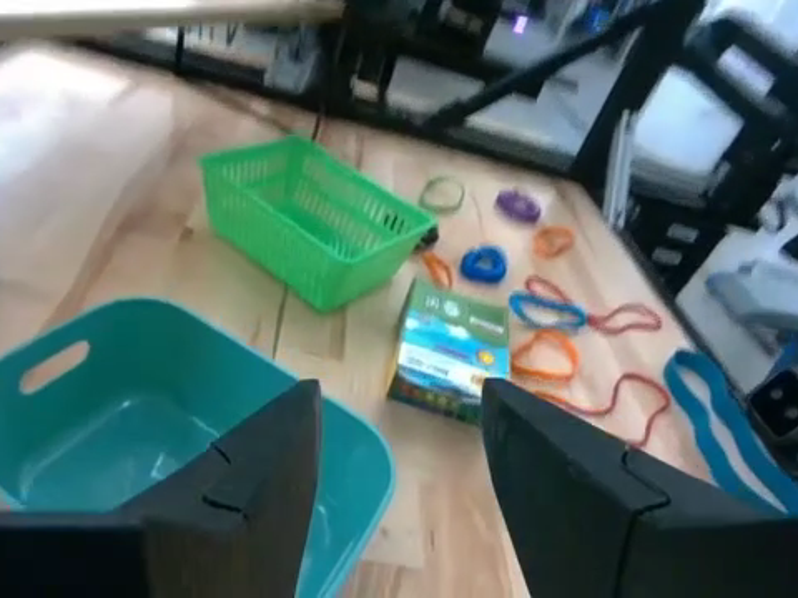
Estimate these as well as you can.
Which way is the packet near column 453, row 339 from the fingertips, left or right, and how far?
right 50mm

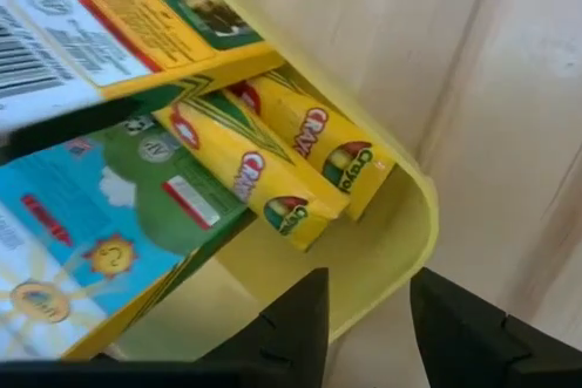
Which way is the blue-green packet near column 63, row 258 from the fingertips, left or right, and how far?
left 97mm

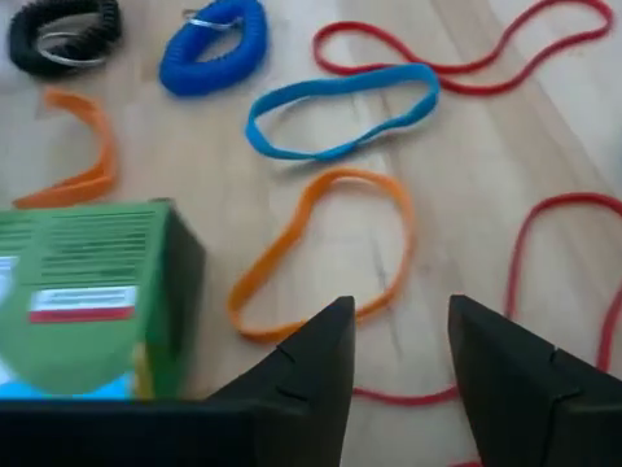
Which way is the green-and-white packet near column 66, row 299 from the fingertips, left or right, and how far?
left 80mm

